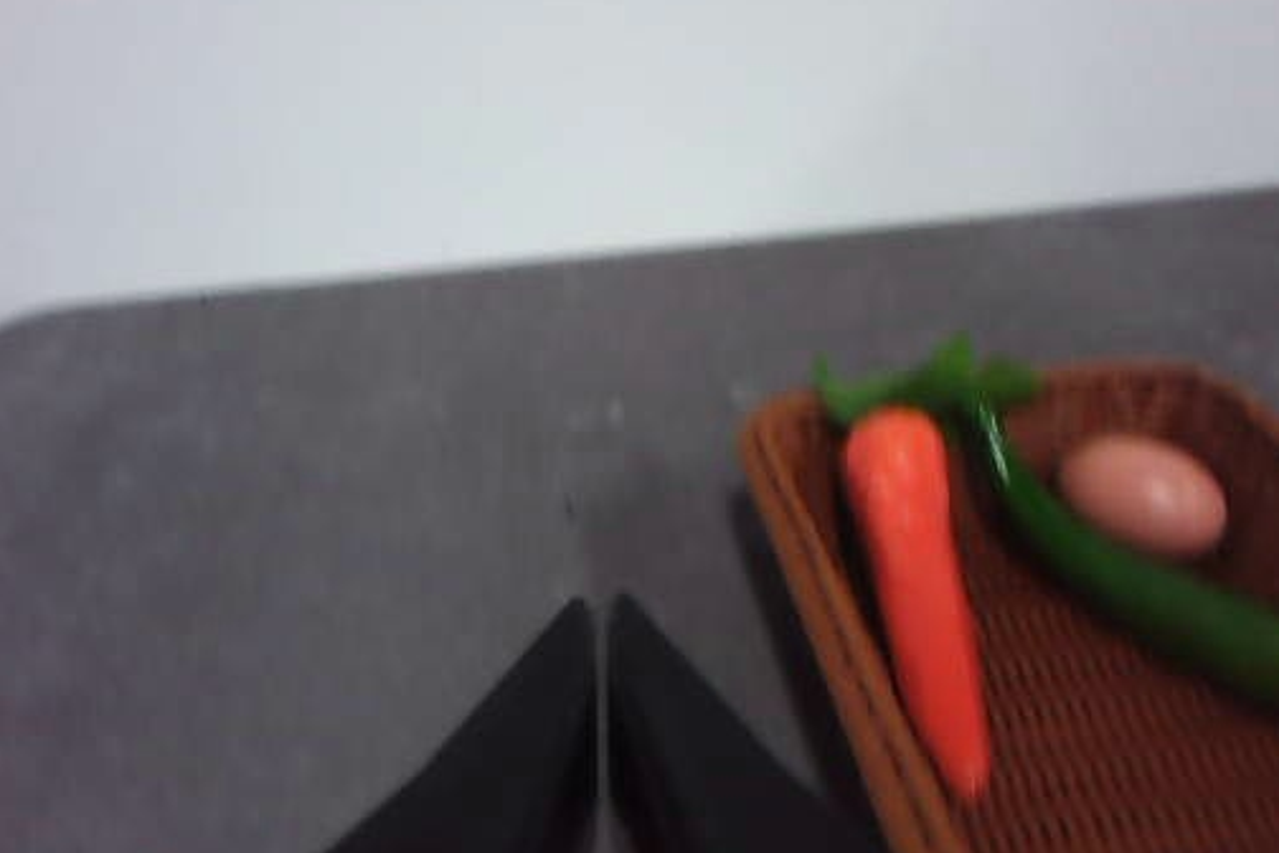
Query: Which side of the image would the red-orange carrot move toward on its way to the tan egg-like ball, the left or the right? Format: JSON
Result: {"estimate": "right"}
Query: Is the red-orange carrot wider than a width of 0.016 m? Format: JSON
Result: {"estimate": true}
